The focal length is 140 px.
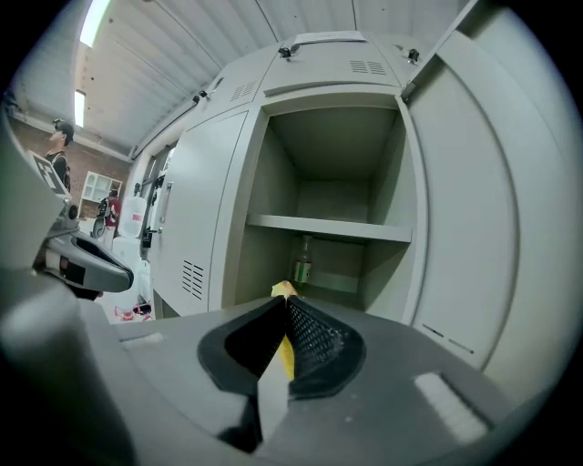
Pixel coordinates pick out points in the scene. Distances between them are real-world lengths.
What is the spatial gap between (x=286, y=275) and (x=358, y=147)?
19.86 inches

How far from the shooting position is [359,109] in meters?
0.195

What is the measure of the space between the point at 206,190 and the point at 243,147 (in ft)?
0.336

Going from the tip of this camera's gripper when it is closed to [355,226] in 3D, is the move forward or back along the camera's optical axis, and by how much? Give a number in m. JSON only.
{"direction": "forward", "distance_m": 0.082}

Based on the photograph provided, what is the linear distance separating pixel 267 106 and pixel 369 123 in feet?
0.694

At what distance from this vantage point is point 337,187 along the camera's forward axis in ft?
1.768

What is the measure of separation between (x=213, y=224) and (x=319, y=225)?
170mm

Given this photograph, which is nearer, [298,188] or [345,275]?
[345,275]

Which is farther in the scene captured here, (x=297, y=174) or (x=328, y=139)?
(x=297, y=174)

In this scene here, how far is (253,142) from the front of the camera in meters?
0.213

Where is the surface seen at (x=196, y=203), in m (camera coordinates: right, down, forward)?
(-0.177, -0.051, 0.232)

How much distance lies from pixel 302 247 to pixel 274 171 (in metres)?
0.296

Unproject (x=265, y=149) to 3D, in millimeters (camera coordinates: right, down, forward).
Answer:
(-56, -191, 297)

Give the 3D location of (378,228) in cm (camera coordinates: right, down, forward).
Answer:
(12.7, -0.2, 17.7)

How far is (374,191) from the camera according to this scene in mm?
403

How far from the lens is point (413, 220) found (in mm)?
160

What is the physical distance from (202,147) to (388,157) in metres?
0.430

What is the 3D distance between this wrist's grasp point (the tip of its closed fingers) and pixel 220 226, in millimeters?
151

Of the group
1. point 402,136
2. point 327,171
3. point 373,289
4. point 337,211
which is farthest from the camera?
point 337,211

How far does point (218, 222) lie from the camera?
0.675 ft

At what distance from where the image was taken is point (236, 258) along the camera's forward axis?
211mm

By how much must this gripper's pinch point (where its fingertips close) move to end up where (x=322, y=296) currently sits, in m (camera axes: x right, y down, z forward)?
(0.117, 0.170, 0.324)

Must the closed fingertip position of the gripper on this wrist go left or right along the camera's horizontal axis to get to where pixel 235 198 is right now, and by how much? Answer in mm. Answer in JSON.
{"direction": "left", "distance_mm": 75}

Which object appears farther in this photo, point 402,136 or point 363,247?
point 363,247

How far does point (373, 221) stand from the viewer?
40.7 centimetres

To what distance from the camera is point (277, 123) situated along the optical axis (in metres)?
0.278

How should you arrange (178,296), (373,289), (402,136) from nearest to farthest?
(402,136)
(178,296)
(373,289)
